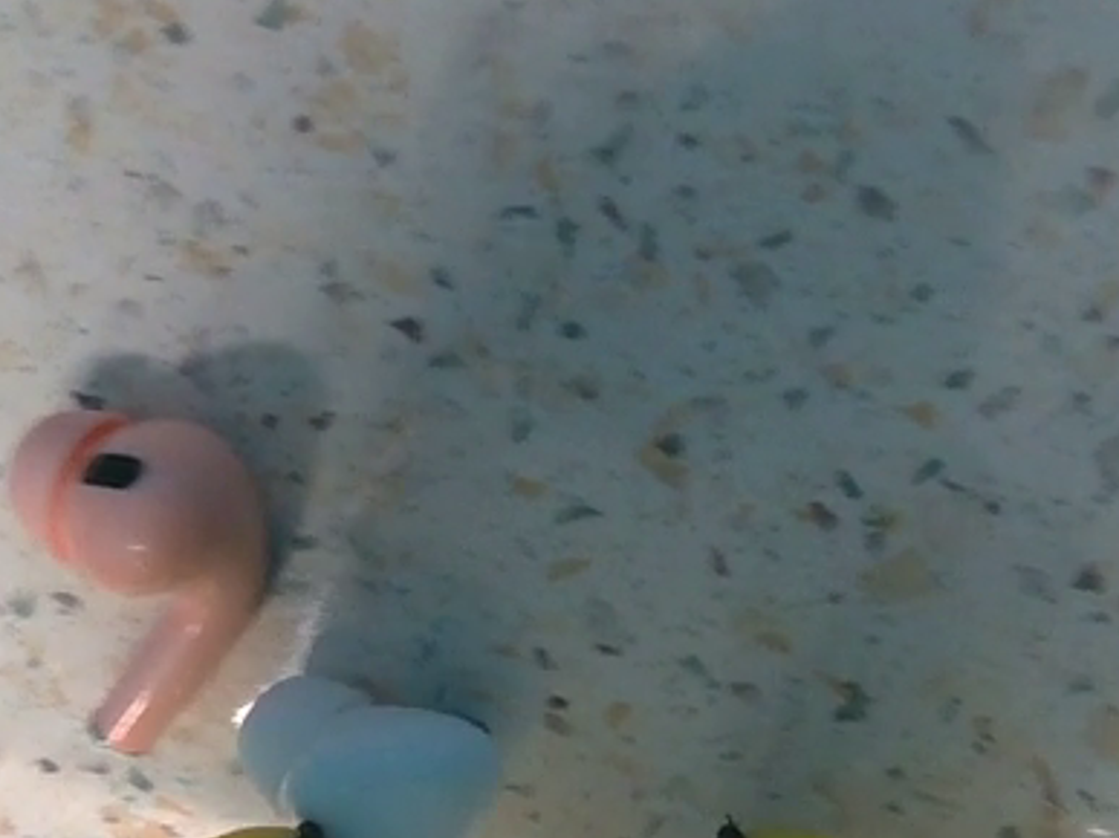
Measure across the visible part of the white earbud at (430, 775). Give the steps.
Physical size ≈ 1.6 cm
Edge pixels: (317, 828), (495, 745)
Size in pixels = √((495 - 317)² + (828 - 745)²) = 196 px
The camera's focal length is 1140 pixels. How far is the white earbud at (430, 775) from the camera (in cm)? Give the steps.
Depth = focal length × physical size / size in pixels = 1140 × 1.6 / 196 = 9.3 cm
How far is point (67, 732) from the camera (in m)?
0.11
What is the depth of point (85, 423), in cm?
9.3
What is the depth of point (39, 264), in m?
0.10
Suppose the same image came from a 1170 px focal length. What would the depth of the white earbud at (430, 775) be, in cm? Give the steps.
Depth = focal length × physical size / size in pixels = 1170 × 1.6 / 196 = 9.6 cm
